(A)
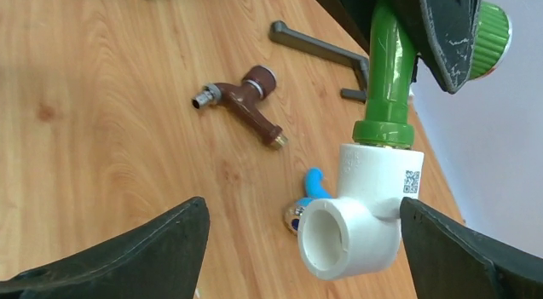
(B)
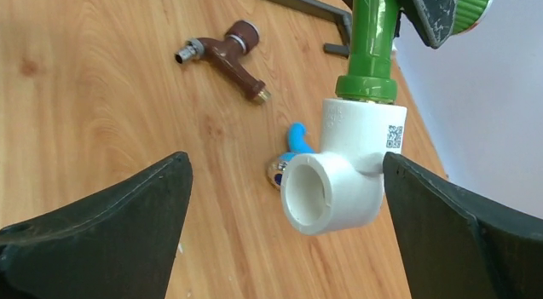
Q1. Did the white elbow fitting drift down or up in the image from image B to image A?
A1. down

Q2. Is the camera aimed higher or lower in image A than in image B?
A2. higher

